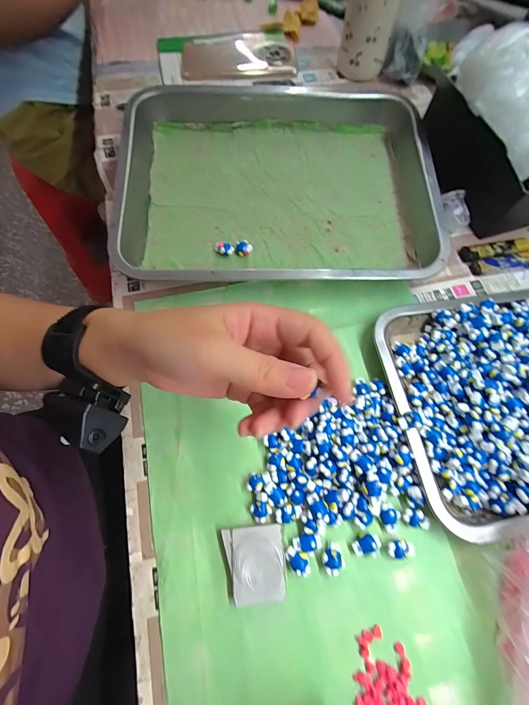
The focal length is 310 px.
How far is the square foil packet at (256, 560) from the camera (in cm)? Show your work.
Edge pixels: (249, 526), (260, 604)
True span ≈ 6.2 cm
Apparent span = √((260 - 249)² + (604 - 526)²) = 79 px
Distance from the camera = focal length × true span / apparent span = 310 × 6.2 / 79 = 24.3 cm
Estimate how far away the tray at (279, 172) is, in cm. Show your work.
Edge pixels: (112, 193), (440, 191)
True span ≈ 38.1 cm
Apparent span = √((440 - 112)² + (193 - 191)²) = 328 px
Distance from the camera = focal length × true span / apparent span = 310 × 38.1 / 328 = 36.0 cm
